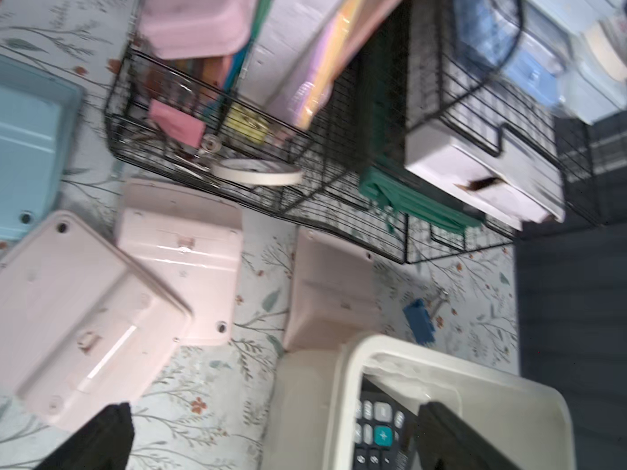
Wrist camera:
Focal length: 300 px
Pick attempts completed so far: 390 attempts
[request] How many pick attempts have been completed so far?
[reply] 390 attempts
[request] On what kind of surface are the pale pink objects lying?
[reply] They are lying on a light-coloured surface with a floral and leafy pattern.
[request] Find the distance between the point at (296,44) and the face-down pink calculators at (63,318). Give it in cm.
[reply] 27.3
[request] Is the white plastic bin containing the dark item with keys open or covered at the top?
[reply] Open at the top
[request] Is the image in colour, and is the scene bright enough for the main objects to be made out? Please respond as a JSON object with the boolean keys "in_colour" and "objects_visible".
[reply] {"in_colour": true, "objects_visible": true}
